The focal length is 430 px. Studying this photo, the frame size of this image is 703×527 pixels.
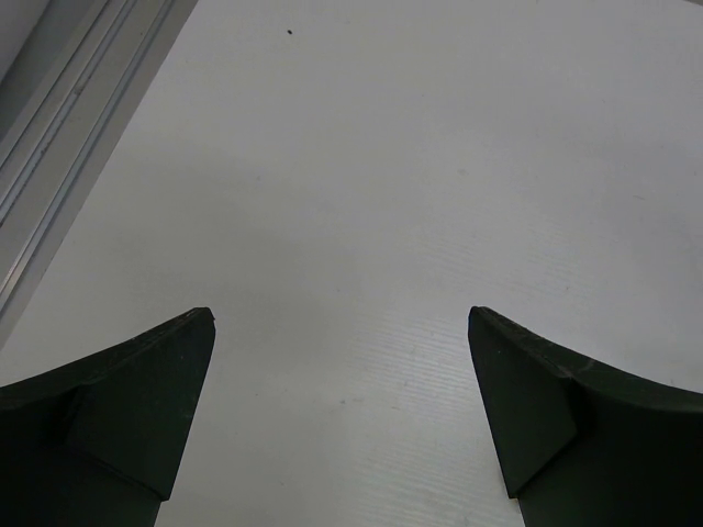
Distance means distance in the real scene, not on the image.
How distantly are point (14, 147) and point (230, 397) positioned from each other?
25.3 centimetres

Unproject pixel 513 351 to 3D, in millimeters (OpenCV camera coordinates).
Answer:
(40, 21, 109)

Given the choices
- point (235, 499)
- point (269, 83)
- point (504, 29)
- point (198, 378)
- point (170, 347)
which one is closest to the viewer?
point (170, 347)

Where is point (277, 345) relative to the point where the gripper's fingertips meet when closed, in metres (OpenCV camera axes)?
(-0.042, 0.030, 0.115)

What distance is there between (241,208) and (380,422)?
167mm

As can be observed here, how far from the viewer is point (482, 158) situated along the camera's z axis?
33.9 cm

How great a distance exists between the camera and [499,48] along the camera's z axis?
1.270 ft

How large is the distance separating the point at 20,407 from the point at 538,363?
0.097 meters

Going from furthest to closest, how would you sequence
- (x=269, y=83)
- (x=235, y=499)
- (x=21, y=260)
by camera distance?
(x=269, y=83)
(x=21, y=260)
(x=235, y=499)

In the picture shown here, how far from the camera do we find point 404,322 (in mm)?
281

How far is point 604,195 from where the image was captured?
13.48 inches

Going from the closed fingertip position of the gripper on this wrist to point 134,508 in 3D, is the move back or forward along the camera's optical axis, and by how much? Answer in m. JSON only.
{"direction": "back", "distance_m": 0.052}

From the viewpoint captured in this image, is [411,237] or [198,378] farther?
[411,237]

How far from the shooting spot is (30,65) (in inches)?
14.72

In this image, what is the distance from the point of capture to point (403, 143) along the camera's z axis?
1.094 feet

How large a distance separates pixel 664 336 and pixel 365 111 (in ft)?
0.908

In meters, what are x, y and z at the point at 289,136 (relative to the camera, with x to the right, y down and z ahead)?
(-0.049, -0.100, 0.322)

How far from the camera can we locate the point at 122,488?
93 millimetres

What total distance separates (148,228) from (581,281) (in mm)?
304

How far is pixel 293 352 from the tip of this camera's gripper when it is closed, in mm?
124

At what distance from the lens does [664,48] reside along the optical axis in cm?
41.9

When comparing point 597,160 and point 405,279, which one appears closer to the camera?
point 405,279

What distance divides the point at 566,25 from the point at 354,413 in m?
0.411

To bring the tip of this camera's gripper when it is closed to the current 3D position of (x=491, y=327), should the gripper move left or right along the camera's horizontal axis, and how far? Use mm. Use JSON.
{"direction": "right", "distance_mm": 46}

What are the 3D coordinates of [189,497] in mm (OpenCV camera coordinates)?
(-89, 123, 229)

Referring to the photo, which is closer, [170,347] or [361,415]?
[170,347]

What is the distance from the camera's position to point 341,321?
0.276 m
